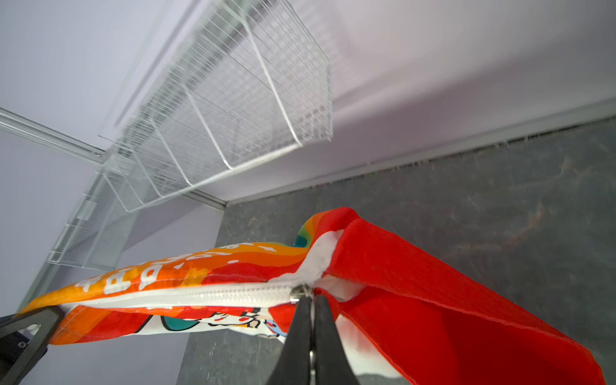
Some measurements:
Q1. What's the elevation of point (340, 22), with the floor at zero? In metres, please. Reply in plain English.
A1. Point (340, 22) is 0.284 m above the floor.

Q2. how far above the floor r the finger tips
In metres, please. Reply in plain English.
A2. To bring its tips level with the floor, the hand must descend 0.330 m.

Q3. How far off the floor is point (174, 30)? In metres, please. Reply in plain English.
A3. Point (174, 30) is 0.409 m above the floor.

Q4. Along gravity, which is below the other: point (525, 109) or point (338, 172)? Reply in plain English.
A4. The one that's lower is point (338, 172).

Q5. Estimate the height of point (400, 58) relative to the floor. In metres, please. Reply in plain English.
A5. Point (400, 58) is 0.199 m above the floor.

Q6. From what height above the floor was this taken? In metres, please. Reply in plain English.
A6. The camera is 0.413 m above the floor.

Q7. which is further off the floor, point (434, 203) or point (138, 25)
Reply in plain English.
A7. The one that's higher is point (138, 25).

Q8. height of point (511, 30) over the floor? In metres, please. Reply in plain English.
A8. Point (511, 30) is 0.168 m above the floor.

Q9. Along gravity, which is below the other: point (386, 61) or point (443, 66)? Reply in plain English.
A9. Of point (386, 61) and point (443, 66), point (443, 66) is lower.

